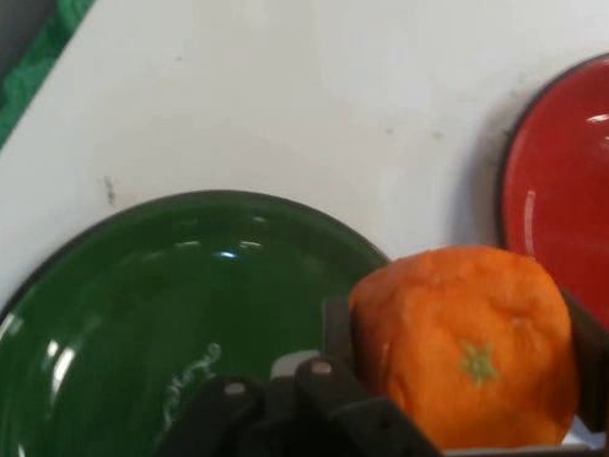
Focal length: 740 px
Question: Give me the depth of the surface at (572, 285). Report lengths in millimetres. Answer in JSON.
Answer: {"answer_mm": 417}

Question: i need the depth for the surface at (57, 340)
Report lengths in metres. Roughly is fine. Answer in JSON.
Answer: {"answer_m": 0.36}

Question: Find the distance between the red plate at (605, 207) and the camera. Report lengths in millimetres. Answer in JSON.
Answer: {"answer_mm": 439}

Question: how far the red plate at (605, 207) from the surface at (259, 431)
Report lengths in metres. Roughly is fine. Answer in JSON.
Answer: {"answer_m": 0.36}

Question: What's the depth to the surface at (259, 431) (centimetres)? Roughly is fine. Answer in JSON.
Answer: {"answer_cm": 13}

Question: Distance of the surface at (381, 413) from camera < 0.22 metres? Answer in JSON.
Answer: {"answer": true}

